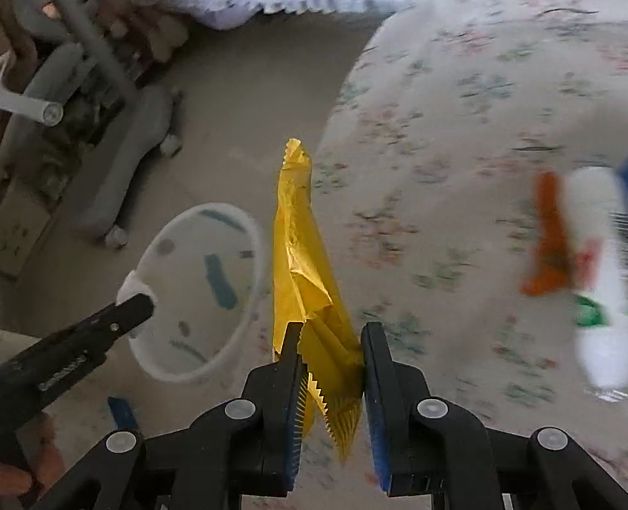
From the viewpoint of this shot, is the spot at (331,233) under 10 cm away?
No
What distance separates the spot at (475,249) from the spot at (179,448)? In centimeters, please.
The distance is about 20.2 cm.
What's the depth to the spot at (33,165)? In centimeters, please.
The camera is 134.4 cm from the spot at (33,165).
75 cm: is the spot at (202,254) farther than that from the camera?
No
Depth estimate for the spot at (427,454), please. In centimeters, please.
It's roughly 6.8 cm from the lens.
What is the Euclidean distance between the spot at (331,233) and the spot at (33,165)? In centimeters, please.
Close to 165.8 cm.
